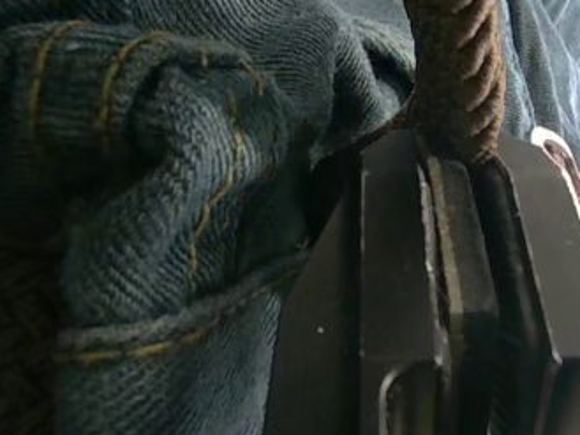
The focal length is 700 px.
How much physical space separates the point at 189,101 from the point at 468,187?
3.1 centimetres

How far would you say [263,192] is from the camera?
8.6 centimetres

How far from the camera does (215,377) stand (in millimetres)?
79

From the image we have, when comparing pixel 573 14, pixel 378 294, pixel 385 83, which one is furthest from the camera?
pixel 573 14

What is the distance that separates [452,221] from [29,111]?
43mm

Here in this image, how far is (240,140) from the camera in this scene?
0.08 metres

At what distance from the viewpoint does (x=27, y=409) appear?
0.08 meters

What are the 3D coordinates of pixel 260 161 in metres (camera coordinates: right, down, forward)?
(-0.003, -0.007, 0.080)

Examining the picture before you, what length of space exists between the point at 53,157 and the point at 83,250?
0.037 feet

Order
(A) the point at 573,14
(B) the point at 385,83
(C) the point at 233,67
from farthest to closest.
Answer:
(A) the point at 573,14
(B) the point at 385,83
(C) the point at 233,67

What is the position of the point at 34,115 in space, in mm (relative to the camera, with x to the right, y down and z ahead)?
(-25, -10, 72)

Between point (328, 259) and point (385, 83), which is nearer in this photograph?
point (328, 259)

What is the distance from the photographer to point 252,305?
86mm

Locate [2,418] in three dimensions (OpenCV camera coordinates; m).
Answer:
(-0.030, 0.021, 0.081)

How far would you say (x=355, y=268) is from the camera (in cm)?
6.5

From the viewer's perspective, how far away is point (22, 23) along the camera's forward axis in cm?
7.3

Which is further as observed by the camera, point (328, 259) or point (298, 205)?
point (298, 205)

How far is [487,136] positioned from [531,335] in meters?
0.03

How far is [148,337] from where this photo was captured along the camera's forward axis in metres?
0.07

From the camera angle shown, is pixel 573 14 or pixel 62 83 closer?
pixel 62 83

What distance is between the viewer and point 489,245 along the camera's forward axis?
0.07 metres

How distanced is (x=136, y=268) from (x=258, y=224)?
20 mm
